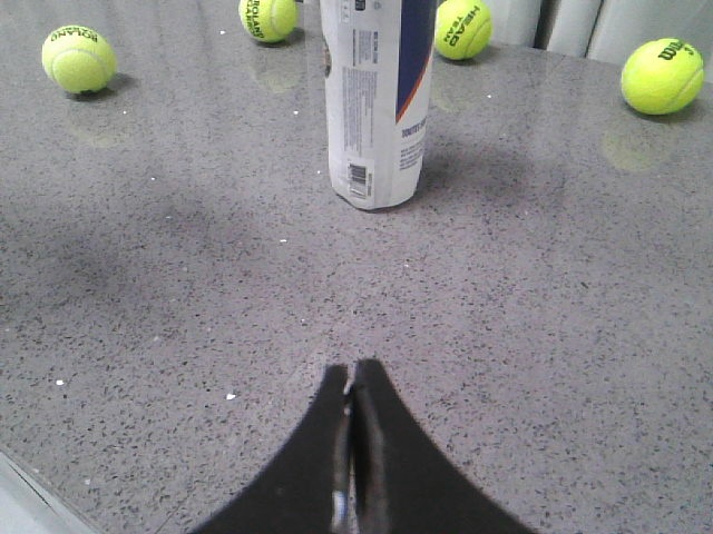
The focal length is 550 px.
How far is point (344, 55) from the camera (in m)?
0.345
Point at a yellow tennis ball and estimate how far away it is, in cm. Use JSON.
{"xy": [269, 21], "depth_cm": 64.4}
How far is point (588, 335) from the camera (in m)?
0.334
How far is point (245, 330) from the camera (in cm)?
34.4
